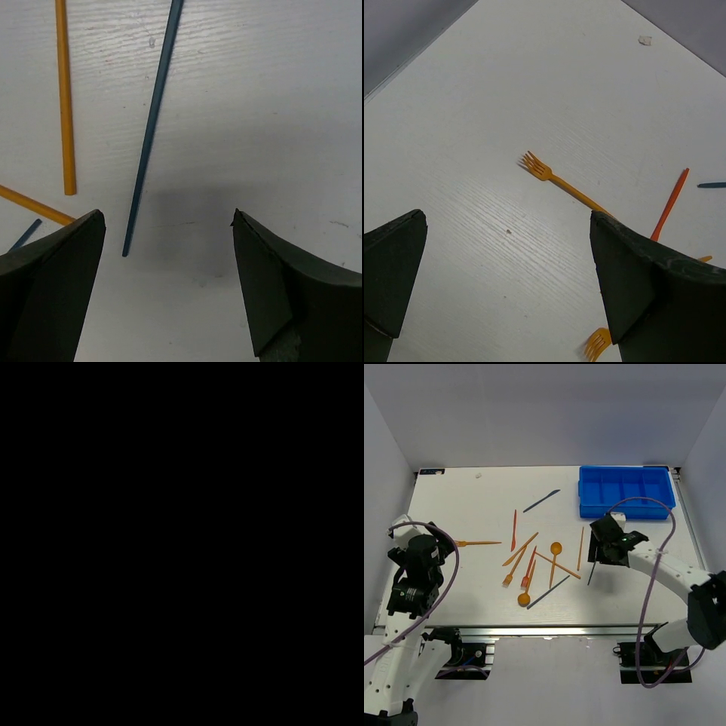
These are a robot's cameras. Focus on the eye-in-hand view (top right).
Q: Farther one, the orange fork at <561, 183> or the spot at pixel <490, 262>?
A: orange fork at <561, 183>
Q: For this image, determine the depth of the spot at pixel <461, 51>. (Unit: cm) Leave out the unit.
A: 43.8
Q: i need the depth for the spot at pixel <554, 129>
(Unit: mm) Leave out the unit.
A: 446
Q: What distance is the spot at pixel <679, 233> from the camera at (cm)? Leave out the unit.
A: 45.8
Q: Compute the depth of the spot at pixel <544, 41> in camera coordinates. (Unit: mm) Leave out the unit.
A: 491
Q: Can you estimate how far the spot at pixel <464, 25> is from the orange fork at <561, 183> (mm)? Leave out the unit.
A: 289
